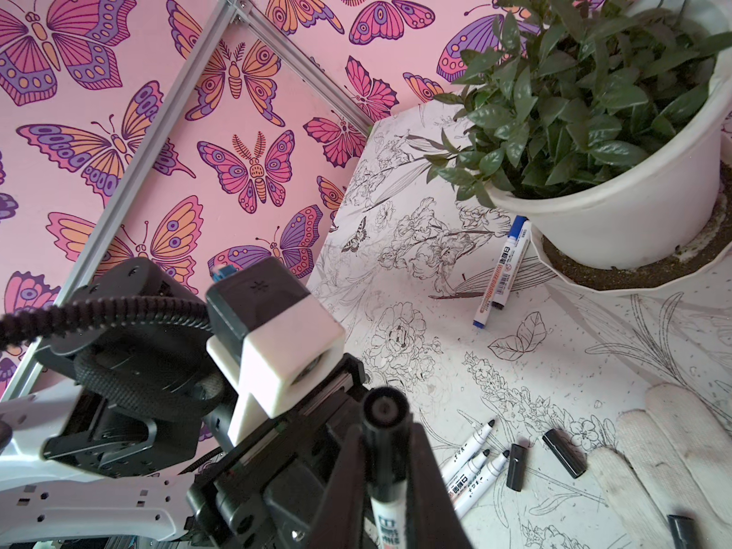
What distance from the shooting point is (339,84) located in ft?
2.484

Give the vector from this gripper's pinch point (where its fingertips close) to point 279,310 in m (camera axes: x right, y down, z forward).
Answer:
(-0.035, -0.036, 0.018)

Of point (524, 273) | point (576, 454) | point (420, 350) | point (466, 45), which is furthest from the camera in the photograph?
point (466, 45)

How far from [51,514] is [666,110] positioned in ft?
2.022

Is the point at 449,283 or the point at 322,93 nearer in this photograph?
the point at 449,283

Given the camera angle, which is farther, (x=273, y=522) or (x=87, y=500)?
(x=87, y=500)

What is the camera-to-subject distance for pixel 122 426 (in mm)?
210

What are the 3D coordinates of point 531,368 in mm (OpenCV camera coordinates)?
(167, 88, 303)

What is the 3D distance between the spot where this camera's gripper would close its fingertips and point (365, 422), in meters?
0.022

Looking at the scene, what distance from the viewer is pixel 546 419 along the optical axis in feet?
0.915

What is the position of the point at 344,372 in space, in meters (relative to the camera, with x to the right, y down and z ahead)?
(-0.013, 0.055, 0.189)

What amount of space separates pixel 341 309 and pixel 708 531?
50.0 centimetres

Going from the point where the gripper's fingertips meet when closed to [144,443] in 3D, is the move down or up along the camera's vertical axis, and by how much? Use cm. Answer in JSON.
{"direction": "down", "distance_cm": 5.2}

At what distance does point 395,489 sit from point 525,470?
26.1 cm

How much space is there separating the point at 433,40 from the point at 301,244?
510 millimetres

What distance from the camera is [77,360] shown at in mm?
157

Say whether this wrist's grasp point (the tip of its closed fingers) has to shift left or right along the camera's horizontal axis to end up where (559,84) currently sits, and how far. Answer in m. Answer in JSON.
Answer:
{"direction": "right", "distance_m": 0.116}

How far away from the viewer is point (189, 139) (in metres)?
0.654

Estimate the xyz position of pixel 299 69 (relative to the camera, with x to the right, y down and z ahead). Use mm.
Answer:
(-154, -454, 729)

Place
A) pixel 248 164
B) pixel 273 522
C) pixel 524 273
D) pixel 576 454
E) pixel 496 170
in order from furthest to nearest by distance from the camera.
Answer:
1. pixel 248 164
2. pixel 524 273
3. pixel 576 454
4. pixel 496 170
5. pixel 273 522

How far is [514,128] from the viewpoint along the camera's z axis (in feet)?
0.631

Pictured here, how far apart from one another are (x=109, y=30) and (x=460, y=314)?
0.755m

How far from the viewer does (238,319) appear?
0.108 m

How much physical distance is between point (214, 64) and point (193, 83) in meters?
0.073

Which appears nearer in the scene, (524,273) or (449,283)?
(524,273)

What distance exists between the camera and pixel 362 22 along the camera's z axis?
56.5 cm

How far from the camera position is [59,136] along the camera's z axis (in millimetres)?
559
